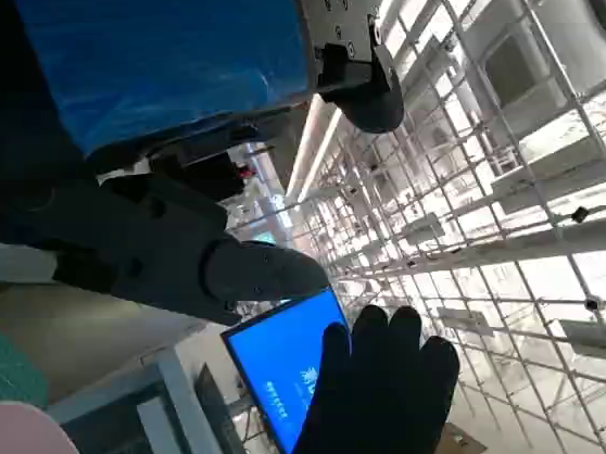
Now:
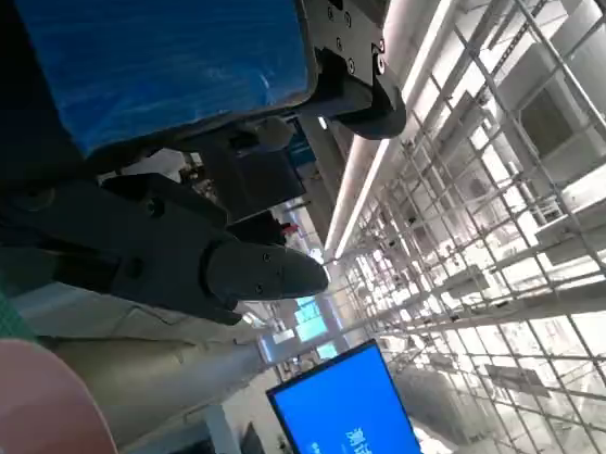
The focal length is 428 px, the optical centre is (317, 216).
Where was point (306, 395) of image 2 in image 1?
[261, 337]
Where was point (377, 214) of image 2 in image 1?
[339, 161]
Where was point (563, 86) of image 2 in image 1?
[528, 34]
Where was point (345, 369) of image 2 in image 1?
[299, 312]
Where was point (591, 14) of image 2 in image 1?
out of view
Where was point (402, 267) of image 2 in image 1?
[362, 214]
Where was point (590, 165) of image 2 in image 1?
[547, 117]
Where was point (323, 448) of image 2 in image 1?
[277, 386]
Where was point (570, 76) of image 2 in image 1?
[537, 24]
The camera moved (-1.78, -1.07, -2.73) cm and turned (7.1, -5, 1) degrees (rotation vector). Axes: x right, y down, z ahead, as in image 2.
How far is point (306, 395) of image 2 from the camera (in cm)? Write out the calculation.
Match in image 1: (261, 337)
Lens distortion: small
Without the rotation = (261, 337) rotated by (-7.1, 5, -1) degrees = (300, 396)
Shift in x = 300 − 306 = -6 px, too small to triangulate
Estimated depth ≈ 111.8 cm
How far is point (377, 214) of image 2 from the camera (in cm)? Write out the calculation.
Match in image 1: (339, 161)
Lens distortion: small
Without the rotation = (339, 161) rotated by (-7.1, 5, -1) degrees = (376, 213)
Shift in x = 376 − 377 = -1 px, too small to triangulate
Estimated depth ≈ 581.1 cm
